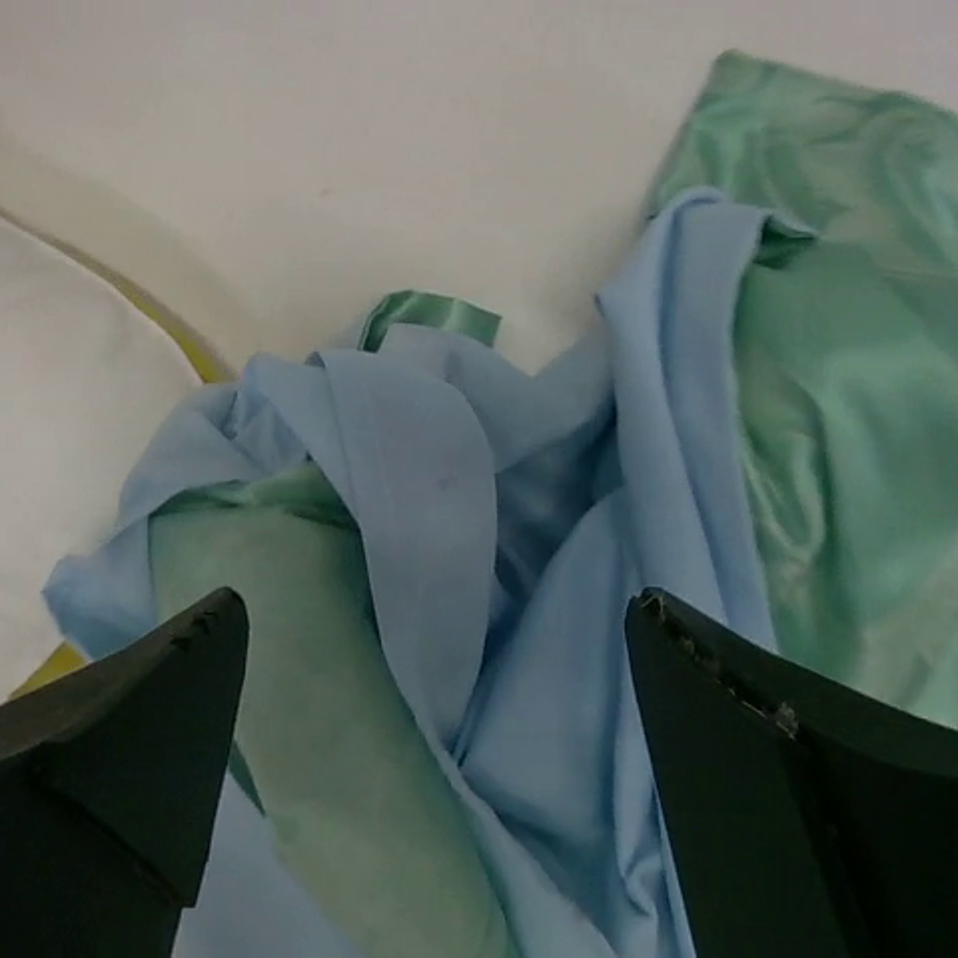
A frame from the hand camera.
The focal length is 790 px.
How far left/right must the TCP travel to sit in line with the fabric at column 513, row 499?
28 millimetres right
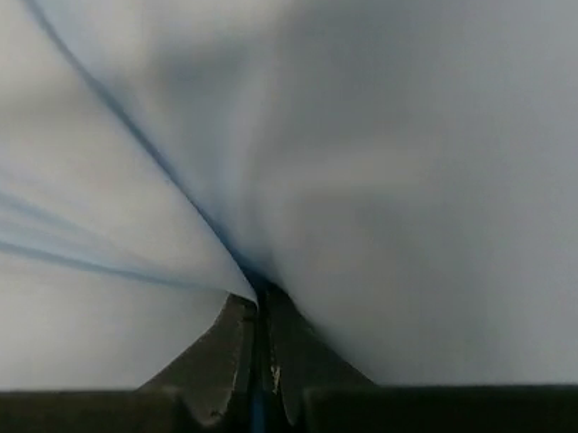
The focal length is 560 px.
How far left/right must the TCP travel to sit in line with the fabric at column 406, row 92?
34 millimetres right
